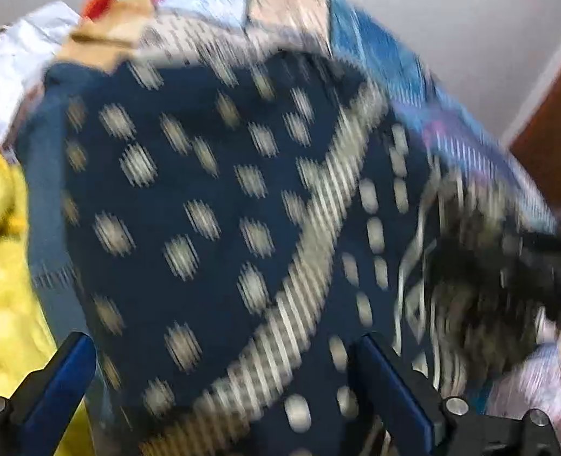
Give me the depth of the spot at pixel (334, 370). Approx. 10.0 centimeters
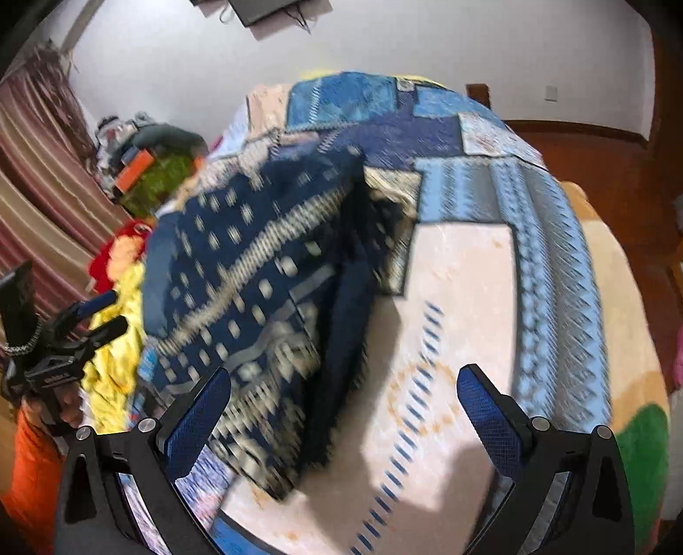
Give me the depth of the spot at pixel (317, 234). Approx. 17.5 centimeters
